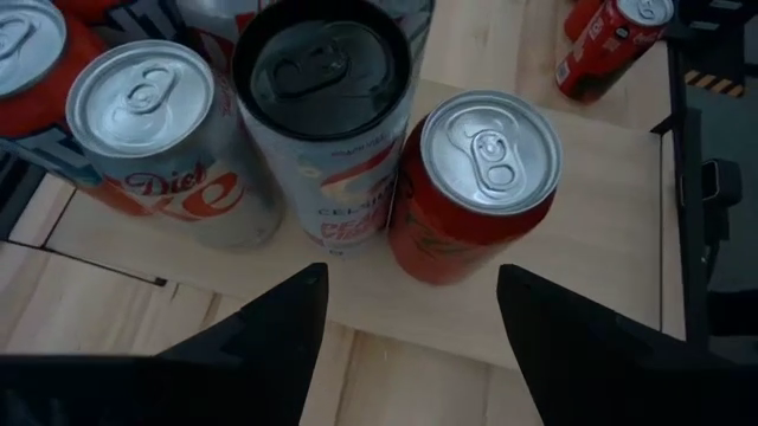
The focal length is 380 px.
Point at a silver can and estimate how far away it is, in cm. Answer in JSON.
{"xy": [161, 136], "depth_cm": 13.5}
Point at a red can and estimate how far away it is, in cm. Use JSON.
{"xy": [622, 31], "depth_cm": 37.5}
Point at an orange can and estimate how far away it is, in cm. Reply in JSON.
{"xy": [51, 46], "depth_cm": 15.2}
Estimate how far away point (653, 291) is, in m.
0.255
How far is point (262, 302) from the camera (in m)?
0.079
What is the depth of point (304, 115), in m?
0.110
